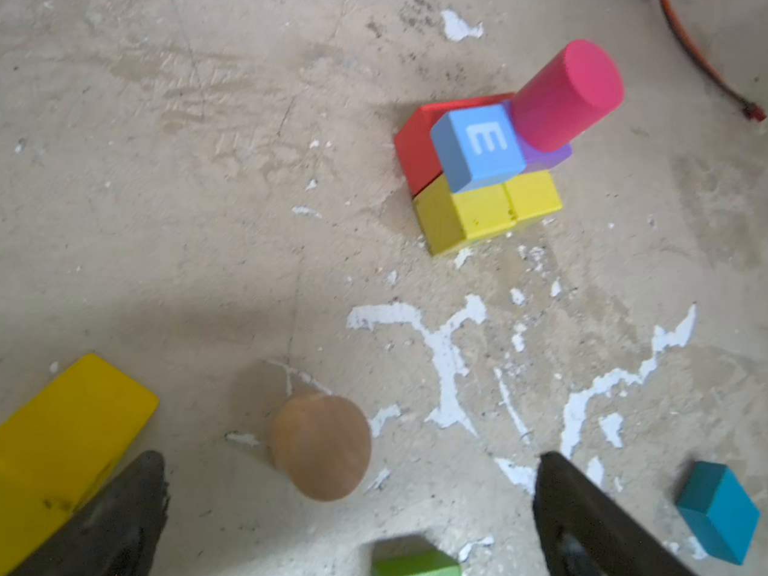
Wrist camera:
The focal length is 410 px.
From the camera's viewpoint, the farther of the pink cylinder seen at column 572, row 94 and the red block seen at column 411, row 142 is the red block.
The blue cube seen at column 721, row 514 has a width of 3.3 cm.
The width across the pink cylinder seen at column 572, row 94 works out to 2.8 cm.
Between the blue cube seen at column 721, row 514 and the tan cylinder seen at column 319, row 431, the greater distance from the camera belongs to the blue cube.
